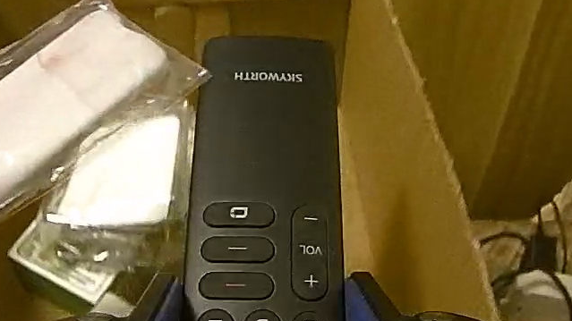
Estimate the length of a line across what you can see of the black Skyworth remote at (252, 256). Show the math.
Physical span ~ 3.5 cm
Endpoints: (187, 256), (342, 256)
Apparent span = 342 - 187 = 155 px
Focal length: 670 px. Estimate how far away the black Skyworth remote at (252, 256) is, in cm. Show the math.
Distance from the camera = focal length * physical span / apparent span = 670 * 3.5 / 155 = 15.1 cm
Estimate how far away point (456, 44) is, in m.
0.689
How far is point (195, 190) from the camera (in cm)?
15.7
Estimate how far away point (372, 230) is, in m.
0.341
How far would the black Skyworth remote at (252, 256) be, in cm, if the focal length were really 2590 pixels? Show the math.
Distance from the camera = focal length * physical span / apparent span = 2590 * 3.5 / 155 = 58.5 cm
